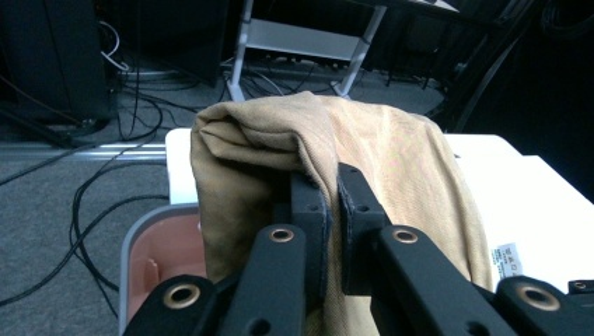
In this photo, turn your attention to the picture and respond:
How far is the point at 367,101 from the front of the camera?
2.14 m

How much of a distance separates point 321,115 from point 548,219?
0.62 meters

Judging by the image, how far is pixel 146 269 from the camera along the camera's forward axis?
22.6 cm

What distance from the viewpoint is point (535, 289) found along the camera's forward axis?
0.184 feet

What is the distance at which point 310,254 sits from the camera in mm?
79

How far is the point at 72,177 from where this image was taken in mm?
1093

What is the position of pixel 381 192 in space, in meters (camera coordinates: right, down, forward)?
(0.045, 0.013, 0.162)

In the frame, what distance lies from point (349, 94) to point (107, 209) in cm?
163.4

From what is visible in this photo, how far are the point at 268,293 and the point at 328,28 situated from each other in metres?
2.06

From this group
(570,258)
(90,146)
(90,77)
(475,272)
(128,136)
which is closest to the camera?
(475,272)

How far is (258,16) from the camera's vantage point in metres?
1.66

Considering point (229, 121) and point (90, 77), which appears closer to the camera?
point (229, 121)

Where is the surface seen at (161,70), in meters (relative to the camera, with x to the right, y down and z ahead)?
(-0.756, -0.545, 1.690)

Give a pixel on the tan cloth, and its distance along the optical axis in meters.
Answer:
(391, 161), 0.173 meters

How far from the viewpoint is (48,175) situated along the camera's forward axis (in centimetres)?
107.0

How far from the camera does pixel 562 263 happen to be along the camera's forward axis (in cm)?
46.6

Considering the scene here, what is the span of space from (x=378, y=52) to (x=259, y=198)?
253.6cm

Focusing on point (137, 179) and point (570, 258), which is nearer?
point (570, 258)
